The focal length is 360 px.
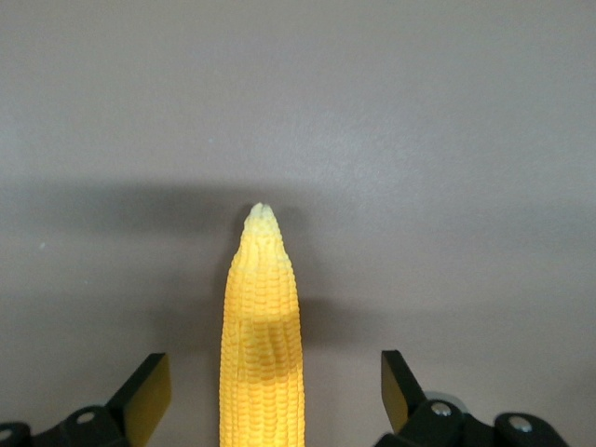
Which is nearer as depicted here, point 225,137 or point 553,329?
point 225,137

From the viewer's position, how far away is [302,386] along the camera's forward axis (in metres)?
0.203

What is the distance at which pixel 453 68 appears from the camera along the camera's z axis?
217 millimetres

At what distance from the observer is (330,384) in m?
0.236

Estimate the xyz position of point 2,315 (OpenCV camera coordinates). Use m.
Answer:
(-0.184, 0.056, 0.221)

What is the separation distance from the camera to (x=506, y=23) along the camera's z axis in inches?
8.49

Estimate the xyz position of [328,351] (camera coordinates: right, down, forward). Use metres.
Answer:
(0.018, 0.082, 0.234)

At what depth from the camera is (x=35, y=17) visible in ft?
0.664

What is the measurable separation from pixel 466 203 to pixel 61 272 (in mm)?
255

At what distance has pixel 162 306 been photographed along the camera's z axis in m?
0.225

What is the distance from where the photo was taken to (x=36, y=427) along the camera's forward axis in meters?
0.230

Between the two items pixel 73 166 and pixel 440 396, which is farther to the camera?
pixel 440 396

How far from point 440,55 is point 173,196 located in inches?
7.20

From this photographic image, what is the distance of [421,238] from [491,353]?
0.093 metres

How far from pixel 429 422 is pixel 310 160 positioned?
0.156m

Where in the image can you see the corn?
[262,318]

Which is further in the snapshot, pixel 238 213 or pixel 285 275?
pixel 238 213

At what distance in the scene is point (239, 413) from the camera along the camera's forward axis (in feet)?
0.629
